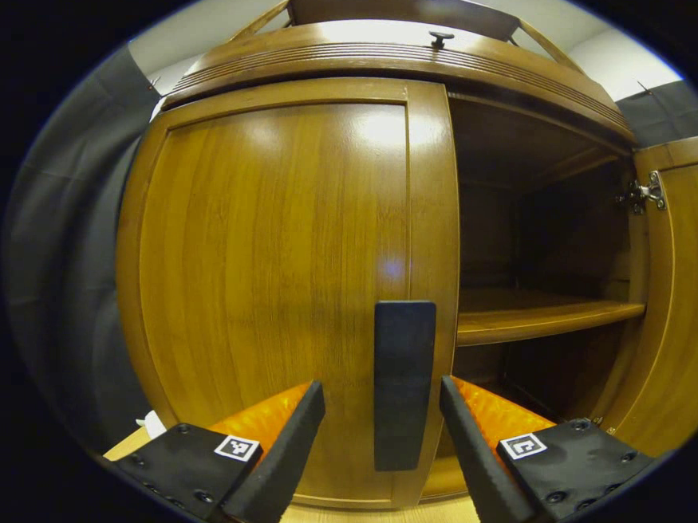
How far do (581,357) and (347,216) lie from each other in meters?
0.451

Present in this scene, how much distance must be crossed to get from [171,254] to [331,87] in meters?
0.211

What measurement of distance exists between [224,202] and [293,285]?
0.094m

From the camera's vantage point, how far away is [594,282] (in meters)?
0.249

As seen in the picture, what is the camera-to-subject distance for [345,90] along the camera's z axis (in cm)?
16.8

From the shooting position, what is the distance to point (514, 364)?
1.569 ft

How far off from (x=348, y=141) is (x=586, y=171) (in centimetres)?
36.6

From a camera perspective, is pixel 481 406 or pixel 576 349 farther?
pixel 576 349

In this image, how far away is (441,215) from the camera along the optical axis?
168 mm

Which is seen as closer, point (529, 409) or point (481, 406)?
point (481, 406)

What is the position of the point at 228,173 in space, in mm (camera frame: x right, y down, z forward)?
(-100, -81, 181)

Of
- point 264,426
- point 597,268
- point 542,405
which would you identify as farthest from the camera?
point 542,405

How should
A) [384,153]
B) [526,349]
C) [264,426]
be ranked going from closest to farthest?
1. [264,426]
2. [384,153]
3. [526,349]

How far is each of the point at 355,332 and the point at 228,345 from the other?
0.356 ft

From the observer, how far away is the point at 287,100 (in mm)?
172

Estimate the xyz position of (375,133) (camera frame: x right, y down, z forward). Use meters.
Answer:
(0.017, -0.111, 0.172)

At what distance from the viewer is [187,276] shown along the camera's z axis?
187mm

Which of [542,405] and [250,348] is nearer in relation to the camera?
[250,348]

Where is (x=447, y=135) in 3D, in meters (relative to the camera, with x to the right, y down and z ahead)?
(0.072, -0.112, 0.164)

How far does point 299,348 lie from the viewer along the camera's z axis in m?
0.181

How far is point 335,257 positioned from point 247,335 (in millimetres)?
100

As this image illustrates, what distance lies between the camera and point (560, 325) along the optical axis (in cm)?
16.9

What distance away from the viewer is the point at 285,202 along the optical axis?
0.588 ft
